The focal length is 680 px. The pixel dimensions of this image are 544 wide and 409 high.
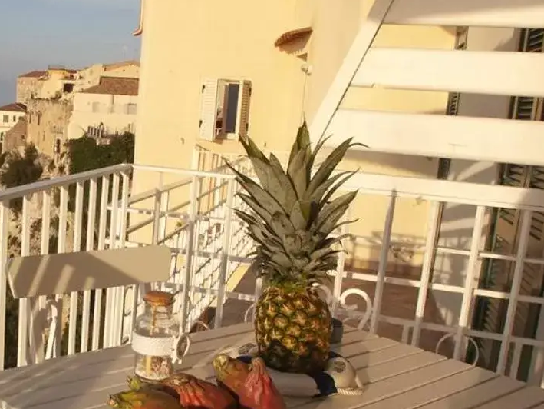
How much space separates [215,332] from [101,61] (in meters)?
43.8

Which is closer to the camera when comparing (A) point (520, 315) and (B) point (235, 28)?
(A) point (520, 315)

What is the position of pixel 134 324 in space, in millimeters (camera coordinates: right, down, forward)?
(-329, 287, 1581)

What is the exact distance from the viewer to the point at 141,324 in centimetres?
156

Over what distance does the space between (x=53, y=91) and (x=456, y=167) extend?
41627 millimetres

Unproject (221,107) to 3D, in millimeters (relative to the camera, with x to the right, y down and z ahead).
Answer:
(-925, -1622, 11664)

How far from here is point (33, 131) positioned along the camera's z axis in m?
43.0

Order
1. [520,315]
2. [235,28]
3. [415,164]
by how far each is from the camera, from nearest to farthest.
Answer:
[520,315]
[415,164]
[235,28]

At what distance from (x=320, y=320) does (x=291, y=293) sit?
0.31ft

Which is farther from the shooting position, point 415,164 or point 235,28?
point 235,28

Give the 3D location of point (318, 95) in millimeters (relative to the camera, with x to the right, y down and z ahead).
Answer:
(485, -1335, 8958)

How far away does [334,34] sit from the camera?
797 cm

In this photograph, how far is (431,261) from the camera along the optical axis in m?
2.68

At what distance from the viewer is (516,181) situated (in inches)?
202

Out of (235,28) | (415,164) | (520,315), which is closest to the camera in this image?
(520,315)

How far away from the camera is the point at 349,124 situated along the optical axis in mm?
2764

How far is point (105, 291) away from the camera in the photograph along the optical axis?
350 cm

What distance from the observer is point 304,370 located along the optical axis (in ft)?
5.55

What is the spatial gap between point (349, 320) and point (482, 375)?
3.05 feet

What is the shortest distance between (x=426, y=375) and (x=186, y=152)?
1032cm

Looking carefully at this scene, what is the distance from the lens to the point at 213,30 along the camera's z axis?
1172 centimetres

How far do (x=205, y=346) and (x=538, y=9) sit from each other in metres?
1.63
